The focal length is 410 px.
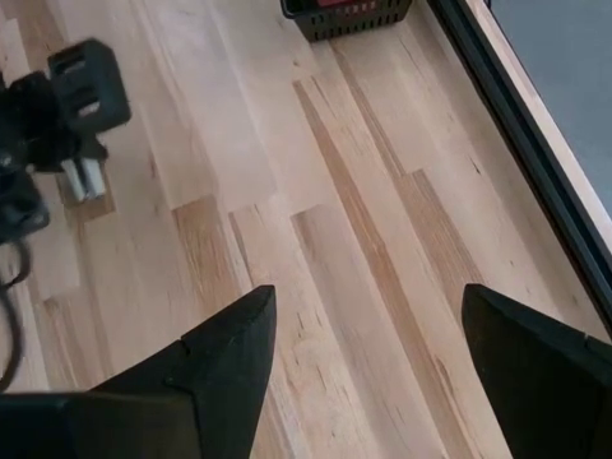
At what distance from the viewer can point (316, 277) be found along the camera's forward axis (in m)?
0.32

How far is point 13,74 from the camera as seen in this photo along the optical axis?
1.333 feet

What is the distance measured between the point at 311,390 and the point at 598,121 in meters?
1.27

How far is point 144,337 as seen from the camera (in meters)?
0.33

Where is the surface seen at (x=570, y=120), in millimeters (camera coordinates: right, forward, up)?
(780, 1153, 321)

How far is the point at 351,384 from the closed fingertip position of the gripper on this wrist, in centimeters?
21.5

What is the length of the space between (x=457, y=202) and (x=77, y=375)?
0.33 metres

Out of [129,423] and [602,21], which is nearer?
[129,423]

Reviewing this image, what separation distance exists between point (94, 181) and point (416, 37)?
0.985 feet

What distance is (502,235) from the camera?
0.31 metres

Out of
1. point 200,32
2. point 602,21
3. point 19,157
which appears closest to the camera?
point 19,157

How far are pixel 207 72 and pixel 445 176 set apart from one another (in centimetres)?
23.0

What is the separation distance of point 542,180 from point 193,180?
0.919 ft

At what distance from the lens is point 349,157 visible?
34.0 centimetres

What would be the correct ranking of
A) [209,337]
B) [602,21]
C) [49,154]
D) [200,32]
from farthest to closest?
1. [602,21]
2. [200,32]
3. [49,154]
4. [209,337]

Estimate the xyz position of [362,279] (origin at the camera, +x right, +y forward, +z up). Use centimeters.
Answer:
(4.4, 31.6, -3.9)

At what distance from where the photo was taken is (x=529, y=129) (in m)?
0.31

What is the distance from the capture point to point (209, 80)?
1.230 feet

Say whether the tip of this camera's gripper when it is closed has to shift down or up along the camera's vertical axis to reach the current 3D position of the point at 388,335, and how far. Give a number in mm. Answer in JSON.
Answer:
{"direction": "down", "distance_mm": 61}

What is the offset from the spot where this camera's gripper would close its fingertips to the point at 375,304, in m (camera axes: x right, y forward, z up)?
(0.035, 0.203, -0.038)

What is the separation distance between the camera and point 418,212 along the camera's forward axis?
0.32 metres

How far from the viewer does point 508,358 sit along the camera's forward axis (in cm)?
8.0

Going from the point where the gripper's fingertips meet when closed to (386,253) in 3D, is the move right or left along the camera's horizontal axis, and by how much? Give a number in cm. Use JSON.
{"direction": "right", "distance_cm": 4.5}

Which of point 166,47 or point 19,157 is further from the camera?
point 166,47

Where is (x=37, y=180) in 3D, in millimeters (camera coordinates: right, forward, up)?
(-234, 376, 43)

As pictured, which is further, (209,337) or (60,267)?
(60,267)

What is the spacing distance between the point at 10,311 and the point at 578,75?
1.45 meters
